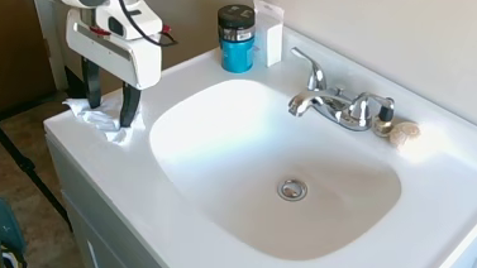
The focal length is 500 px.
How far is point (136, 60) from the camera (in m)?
0.718
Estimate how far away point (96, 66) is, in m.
0.832
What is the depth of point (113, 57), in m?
0.762
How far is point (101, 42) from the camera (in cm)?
77.6
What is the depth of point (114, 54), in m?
0.758
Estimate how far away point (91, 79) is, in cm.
83.4
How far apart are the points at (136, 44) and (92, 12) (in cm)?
8.0
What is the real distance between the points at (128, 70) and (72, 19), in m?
0.149
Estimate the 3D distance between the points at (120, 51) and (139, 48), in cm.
4.9
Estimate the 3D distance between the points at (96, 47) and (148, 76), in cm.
11.3
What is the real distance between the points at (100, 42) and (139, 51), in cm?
10.1
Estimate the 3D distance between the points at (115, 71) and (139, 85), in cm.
5.8
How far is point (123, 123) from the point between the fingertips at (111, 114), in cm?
4.9
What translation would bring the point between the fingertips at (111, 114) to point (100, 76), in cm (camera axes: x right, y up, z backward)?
-2.0, 6.4, -0.1
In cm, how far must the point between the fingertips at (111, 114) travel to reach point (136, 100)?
7.6
